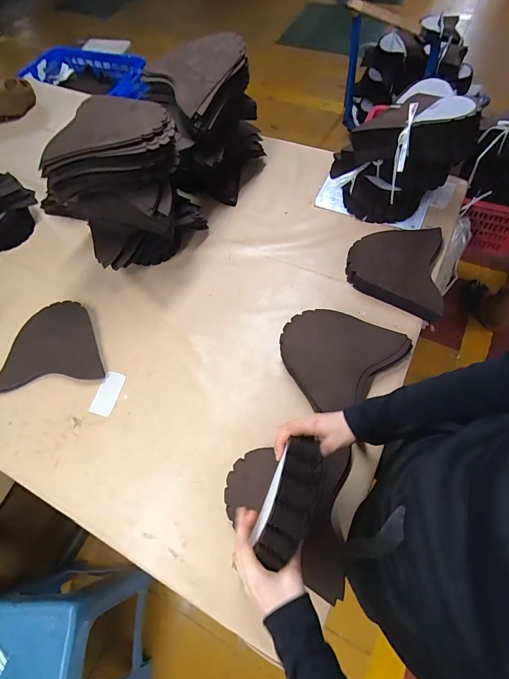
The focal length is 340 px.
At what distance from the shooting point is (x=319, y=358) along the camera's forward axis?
70.9cm

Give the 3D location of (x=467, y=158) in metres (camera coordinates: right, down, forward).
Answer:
(0.562, -0.476, 0.907)

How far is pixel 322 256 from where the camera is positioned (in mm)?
885

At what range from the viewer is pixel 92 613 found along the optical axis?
0.86m

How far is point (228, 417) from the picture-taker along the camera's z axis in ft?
2.39

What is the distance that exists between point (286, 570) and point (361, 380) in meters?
0.41

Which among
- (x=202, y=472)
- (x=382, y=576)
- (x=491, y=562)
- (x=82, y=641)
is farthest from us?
(x=82, y=641)

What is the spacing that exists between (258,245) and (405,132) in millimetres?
410

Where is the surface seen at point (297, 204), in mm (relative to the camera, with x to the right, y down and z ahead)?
(121, -385, 979)

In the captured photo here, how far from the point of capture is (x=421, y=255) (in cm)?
82.6

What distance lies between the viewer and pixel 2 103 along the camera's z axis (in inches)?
47.58

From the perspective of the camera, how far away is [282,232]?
94.1cm

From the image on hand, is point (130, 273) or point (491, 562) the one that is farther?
point (130, 273)

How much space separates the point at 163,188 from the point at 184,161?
228 millimetres

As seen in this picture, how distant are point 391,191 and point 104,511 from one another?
3.072 feet

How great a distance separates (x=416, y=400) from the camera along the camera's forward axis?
0.48 m

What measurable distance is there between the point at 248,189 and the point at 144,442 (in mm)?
749

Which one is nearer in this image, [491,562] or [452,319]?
[491,562]

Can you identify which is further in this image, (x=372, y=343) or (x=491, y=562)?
(x=372, y=343)

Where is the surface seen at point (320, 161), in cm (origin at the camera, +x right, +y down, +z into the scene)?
(20.2, -54.3, 104.6)

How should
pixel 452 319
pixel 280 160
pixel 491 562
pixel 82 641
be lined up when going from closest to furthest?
pixel 491 562
pixel 82 641
pixel 280 160
pixel 452 319

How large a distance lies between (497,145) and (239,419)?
0.94 meters

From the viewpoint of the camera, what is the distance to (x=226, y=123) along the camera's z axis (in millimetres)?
859
